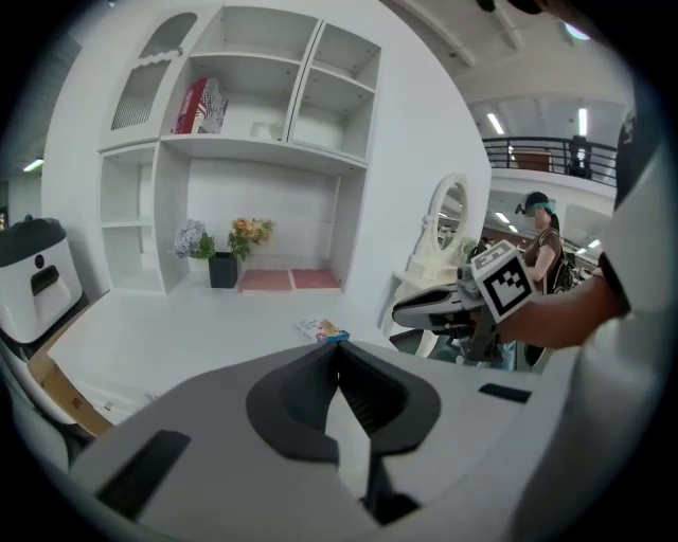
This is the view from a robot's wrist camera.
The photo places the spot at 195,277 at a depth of 556 mm.
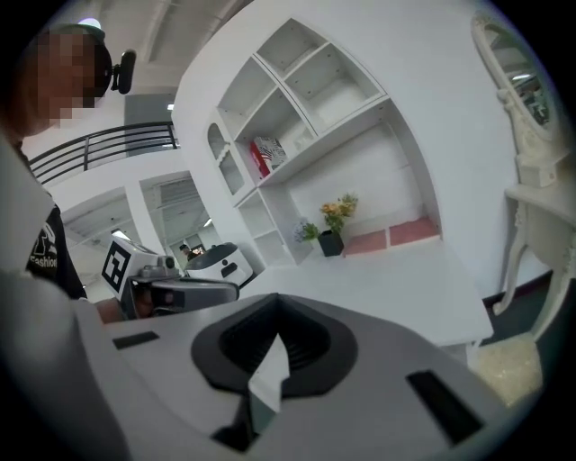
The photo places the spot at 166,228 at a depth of 3653 mm.
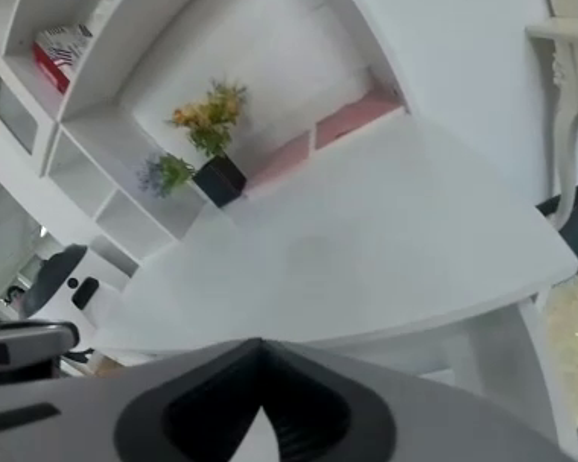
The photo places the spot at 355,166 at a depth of 368 mm.
